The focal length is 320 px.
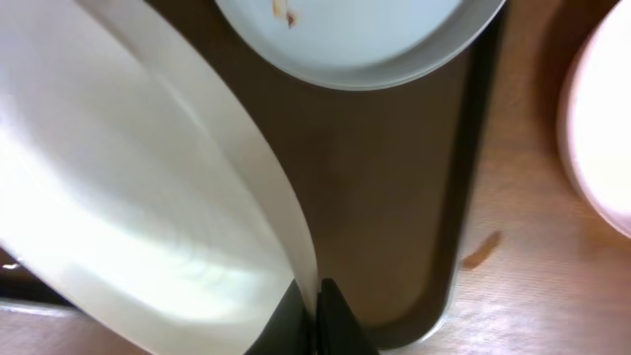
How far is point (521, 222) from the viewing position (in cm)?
22.5

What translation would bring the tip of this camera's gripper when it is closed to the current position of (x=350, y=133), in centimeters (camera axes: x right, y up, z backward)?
(2.6, 6.4, -12.2)

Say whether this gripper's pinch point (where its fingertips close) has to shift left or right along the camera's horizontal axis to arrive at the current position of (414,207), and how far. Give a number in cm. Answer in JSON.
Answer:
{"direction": "right", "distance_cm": 7.1}

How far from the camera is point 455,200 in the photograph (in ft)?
0.728

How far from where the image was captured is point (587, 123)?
0.212 metres

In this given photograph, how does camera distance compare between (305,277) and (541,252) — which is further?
(541,252)

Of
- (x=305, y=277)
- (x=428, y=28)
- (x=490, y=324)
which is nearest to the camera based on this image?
(x=305, y=277)

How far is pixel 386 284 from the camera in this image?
0.226 meters

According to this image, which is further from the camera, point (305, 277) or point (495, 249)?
point (495, 249)

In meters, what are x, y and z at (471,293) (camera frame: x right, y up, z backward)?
(0.114, -0.084, -0.228)

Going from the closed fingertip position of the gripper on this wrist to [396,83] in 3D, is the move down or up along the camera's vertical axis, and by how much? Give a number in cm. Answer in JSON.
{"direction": "up", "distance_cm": 9.4}

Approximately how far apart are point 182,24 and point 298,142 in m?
0.108

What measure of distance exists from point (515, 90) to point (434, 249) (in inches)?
4.84

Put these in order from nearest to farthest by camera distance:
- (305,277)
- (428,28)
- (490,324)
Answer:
(305,277) < (428,28) < (490,324)

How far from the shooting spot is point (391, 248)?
0.224 m

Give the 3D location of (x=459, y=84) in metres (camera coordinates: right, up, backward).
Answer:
(0.100, 0.062, -0.215)

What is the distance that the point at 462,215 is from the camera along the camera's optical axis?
223 mm

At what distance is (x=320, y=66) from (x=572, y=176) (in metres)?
0.187

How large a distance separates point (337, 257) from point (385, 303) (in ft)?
0.159

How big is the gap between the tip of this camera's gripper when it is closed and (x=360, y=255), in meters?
0.135

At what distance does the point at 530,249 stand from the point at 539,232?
0.046 feet

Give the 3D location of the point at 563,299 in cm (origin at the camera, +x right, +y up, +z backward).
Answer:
(18.3, -9.0, -23.0)

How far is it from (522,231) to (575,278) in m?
0.054

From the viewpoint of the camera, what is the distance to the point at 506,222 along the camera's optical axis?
22.5 centimetres

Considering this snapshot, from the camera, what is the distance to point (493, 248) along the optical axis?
226mm

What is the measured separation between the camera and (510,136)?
0.220 meters
